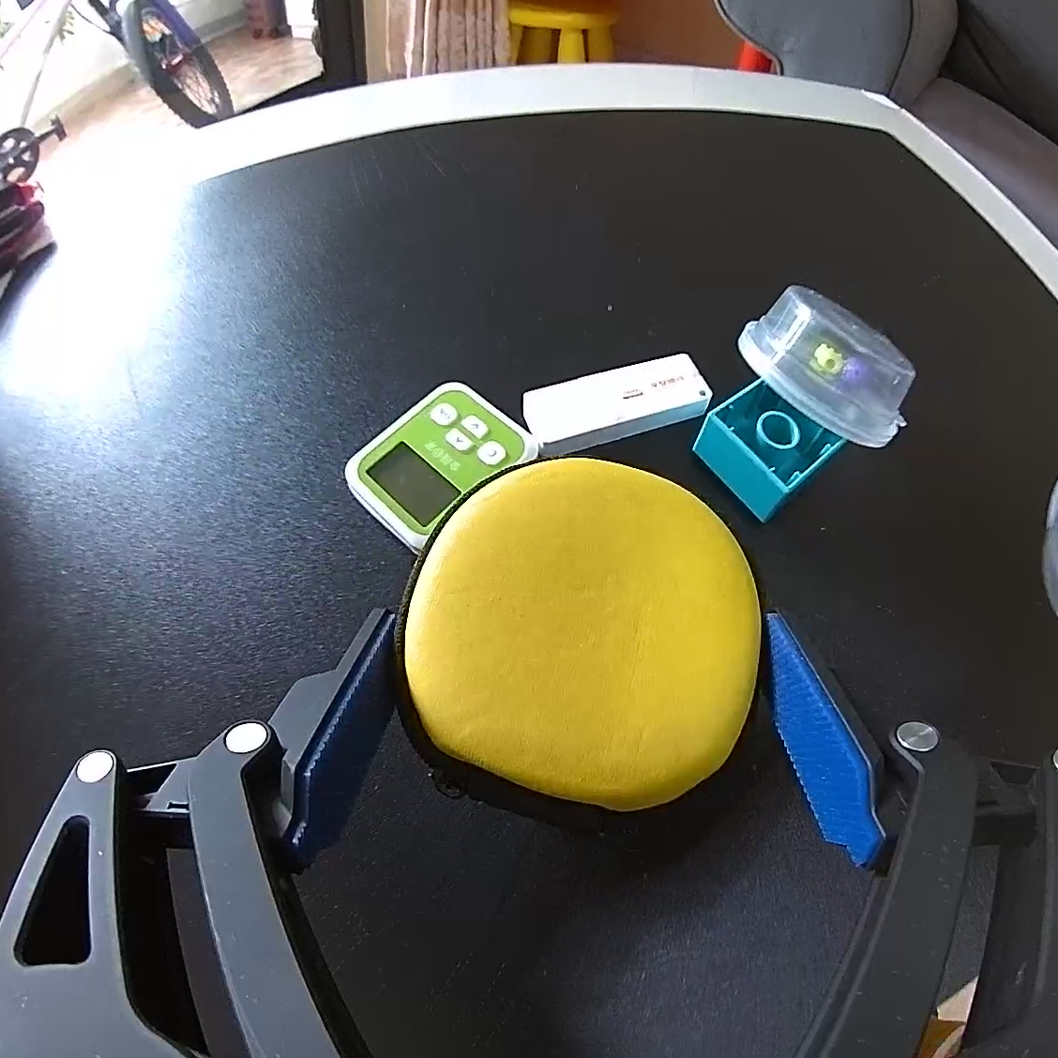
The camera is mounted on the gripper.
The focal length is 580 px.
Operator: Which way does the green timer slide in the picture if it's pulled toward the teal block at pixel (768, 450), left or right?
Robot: Right
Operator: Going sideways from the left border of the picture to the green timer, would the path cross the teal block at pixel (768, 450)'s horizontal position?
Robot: No
